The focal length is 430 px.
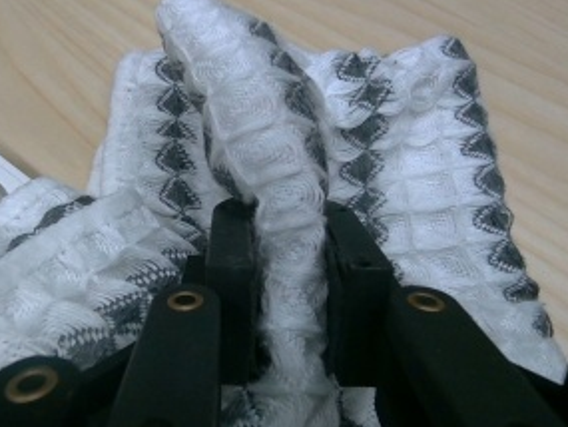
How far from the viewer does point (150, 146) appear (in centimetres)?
10.0

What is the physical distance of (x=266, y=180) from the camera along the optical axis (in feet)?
0.260

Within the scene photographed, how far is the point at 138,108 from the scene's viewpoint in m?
0.104

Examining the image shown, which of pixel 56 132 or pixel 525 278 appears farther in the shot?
pixel 56 132

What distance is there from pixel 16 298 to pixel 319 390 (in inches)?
2.38

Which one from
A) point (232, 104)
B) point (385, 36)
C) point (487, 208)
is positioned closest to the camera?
point (232, 104)

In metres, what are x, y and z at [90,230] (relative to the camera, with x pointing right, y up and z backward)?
(-0.041, -0.004, -0.089)

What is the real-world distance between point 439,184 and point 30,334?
9.2 cm

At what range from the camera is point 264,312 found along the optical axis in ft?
0.253

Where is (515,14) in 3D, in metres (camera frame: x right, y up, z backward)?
(0.086, 0.074, -0.169)

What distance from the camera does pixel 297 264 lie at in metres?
0.079

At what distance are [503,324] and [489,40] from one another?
4.43 inches

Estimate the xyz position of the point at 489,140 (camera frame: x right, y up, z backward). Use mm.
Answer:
(48, 17, -108)

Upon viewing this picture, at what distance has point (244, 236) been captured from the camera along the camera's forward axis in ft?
0.252

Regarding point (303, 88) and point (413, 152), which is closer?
point (303, 88)

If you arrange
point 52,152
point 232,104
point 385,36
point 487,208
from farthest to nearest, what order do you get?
point 385,36 > point 52,152 > point 487,208 > point 232,104

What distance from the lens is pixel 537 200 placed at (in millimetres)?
136

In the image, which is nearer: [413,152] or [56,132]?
[413,152]

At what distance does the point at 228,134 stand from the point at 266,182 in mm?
11

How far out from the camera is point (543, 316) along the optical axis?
0.312 ft

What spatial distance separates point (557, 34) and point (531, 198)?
0.073m

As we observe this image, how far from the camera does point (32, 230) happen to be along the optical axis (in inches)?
3.50

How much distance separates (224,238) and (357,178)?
0.040 metres
